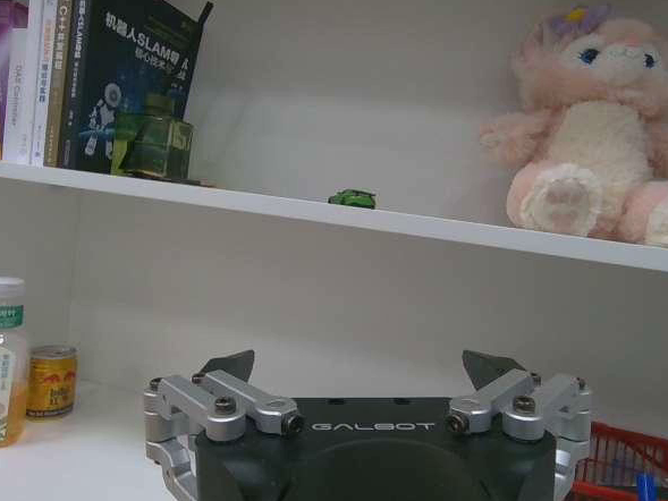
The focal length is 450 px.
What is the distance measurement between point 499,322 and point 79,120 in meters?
0.596

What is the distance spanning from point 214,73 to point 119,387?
54.2 centimetres

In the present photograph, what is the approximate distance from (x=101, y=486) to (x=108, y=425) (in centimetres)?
14.6

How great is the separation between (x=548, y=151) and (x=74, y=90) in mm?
548

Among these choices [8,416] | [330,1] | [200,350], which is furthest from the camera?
[200,350]

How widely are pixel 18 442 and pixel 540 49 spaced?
0.795 meters

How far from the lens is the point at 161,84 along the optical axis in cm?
65.3

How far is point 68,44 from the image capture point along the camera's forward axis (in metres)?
0.535

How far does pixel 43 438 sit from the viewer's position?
576 mm

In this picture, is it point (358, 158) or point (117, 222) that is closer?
point (358, 158)

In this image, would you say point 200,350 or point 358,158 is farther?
point 200,350

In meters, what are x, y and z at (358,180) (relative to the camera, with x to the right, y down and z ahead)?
(0.036, -0.100, 0.648)

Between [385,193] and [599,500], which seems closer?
[599,500]

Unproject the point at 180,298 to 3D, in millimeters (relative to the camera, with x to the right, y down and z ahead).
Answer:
(-247, 78, 721)

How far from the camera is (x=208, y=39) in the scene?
696 mm

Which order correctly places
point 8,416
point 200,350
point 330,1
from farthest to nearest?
point 200,350, point 330,1, point 8,416

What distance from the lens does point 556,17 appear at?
1.701 ft

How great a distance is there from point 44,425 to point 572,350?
2.370 ft

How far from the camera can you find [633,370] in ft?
1.881

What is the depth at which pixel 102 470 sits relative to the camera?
0.525 meters

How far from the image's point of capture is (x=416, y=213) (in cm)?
63.0

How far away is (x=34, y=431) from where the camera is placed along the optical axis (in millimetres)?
587

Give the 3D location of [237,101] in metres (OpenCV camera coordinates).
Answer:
(-0.148, -0.229, 0.688)
